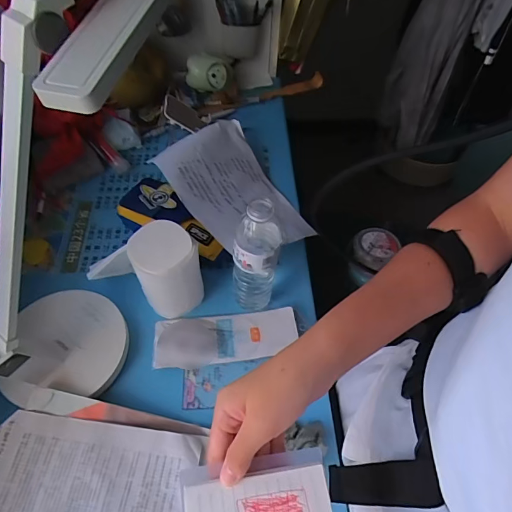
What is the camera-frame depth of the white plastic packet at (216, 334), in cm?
58.6
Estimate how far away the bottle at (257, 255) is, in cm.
54.1
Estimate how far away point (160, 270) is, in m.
0.53
